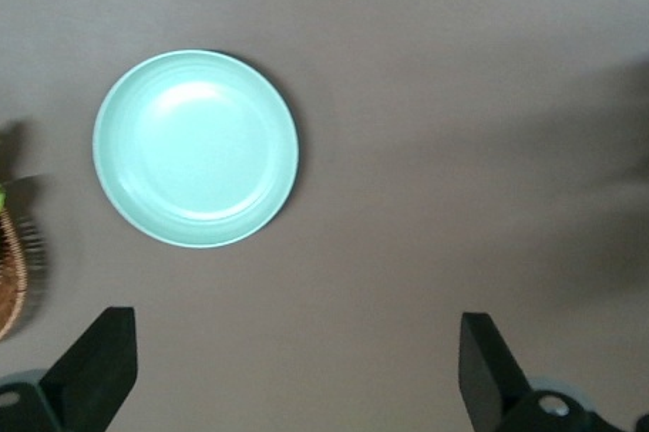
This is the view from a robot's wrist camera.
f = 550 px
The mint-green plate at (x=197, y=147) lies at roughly 55.6 cm from the camera.
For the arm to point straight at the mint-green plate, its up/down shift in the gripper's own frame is 1.6 cm up.
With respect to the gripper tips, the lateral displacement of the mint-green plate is 12.8 cm to the left.
